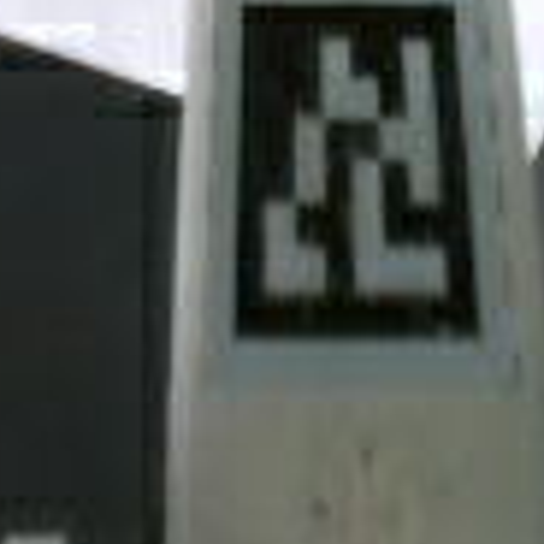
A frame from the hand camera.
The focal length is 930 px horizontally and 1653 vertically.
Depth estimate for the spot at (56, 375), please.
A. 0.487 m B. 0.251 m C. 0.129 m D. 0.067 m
B

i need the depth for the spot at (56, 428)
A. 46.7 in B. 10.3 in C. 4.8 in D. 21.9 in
B

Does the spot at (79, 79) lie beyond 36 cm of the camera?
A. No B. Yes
A

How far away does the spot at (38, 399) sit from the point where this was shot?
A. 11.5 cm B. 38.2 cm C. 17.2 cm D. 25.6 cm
D

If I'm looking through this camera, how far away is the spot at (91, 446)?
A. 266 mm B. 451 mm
A

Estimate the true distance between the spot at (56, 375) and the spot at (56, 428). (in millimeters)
15 mm

